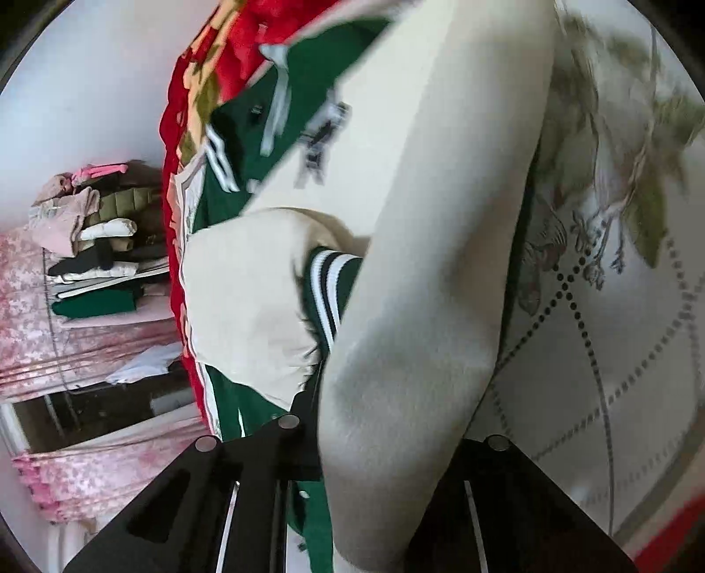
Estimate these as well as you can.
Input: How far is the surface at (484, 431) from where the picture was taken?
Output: 9.9 cm
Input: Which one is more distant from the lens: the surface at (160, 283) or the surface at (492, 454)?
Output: the surface at (160, 283)
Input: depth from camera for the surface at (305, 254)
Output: 13.8 cm
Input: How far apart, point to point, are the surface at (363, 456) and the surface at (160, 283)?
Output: 187.0 cm
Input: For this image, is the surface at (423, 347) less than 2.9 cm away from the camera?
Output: no
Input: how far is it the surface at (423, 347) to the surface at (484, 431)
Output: 7.1 cm
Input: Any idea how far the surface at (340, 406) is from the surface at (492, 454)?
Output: 4.7 cm
